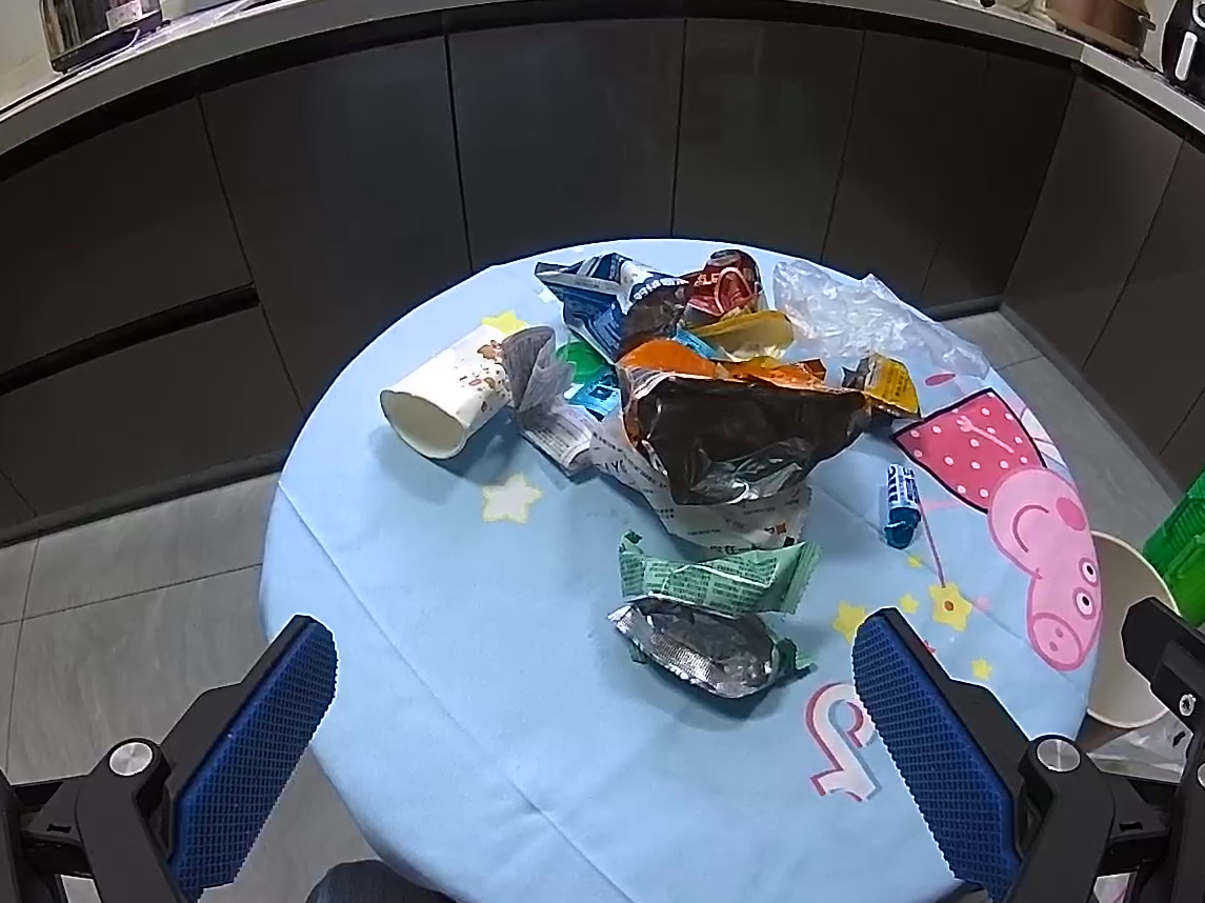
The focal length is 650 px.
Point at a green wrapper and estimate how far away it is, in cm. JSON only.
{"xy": [748, 582], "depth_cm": 28.0}
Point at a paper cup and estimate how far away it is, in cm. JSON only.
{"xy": [456, 392], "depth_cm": 38.1}
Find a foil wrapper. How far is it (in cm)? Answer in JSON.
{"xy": [730, 658], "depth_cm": 29.2}
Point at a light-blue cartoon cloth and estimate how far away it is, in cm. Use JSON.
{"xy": [643, 824], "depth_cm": 25.6}
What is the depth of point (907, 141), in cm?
103.8
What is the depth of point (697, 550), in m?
0.361
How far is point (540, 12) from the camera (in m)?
0.716
